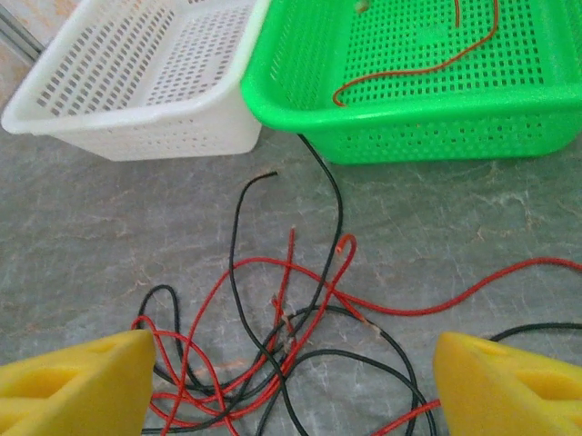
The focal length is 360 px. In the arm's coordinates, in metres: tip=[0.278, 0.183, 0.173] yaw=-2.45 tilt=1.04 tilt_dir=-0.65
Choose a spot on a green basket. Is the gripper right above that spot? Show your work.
Green basket: at (506, 102)
Going straight down, the gripper lands at: (383, 393)
Error right in the image ≈ 0.091 m
Error up in the image ≈ 0.122 m
Image right, in the arm's axes = (cos(yaw), sin(yaw)) = (cos(-2.45), sin(-2.45)) = (-0.770, -0.638)
Image up, in the arm's axes = (-sin(yaw), cos(yaw)) = (0.638, -0.770)
Move = error right · image right + error up · image up = 0.091 · (-0.770, -0.638) + 0.122 · (0.638, -0.770) = (0.008, -0.152) m
Target = tip + move = (0.278, 0.183) + (0.008, -0.152) = (0.286, 0.031) m
Length of the move = √(0.008² + (-0.152)²) = 0.152 m
Lined up (within 0.02 m)? 0.152 ≥ 0.02, so no
